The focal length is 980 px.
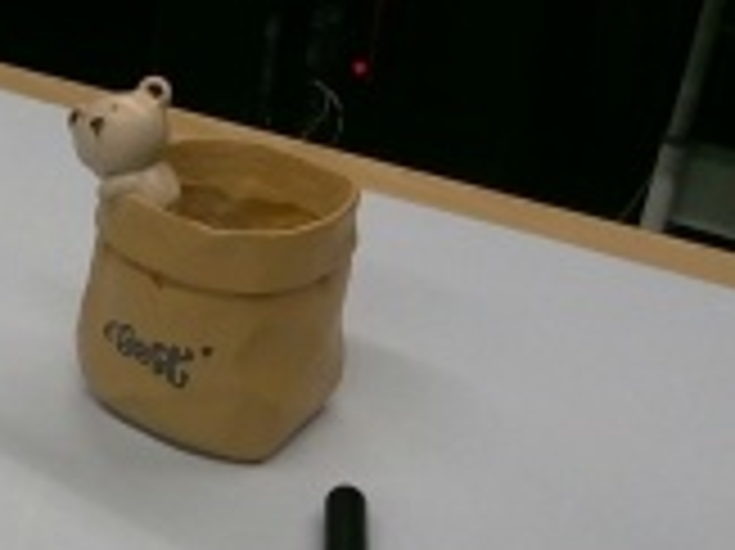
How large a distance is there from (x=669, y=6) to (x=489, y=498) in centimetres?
151.5

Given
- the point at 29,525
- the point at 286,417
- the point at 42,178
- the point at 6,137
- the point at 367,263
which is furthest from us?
the point at 6,137

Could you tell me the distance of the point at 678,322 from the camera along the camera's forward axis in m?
0.414

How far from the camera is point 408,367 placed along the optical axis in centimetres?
35.6

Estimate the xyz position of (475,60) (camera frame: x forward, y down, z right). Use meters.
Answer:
(1.817, -0.392, 0.191)

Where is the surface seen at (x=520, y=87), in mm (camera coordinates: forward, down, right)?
(1724, -323, 256)

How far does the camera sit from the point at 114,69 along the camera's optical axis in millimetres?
1590

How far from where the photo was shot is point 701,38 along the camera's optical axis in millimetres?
1581

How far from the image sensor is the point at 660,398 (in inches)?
14.18

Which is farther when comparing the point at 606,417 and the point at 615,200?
the point at 615,200

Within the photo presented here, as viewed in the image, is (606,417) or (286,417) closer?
(286,417)

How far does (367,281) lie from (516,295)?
0.061 metres

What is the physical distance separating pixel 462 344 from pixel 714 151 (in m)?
1.441

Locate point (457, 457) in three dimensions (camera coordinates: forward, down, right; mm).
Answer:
(313, 55, 26)

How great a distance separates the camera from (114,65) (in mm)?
1587

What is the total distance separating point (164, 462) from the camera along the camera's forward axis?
288 millimetres

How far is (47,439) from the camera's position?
0.290 meters

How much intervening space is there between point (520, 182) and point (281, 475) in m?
1.552

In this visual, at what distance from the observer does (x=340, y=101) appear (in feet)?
6.895

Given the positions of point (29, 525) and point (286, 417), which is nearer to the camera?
point (29, 525)

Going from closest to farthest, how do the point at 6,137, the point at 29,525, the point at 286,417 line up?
the point at 29,525
the point at 286,417
the point at 6,137

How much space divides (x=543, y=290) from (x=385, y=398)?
0.117 m

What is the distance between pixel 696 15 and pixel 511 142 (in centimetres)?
35.1
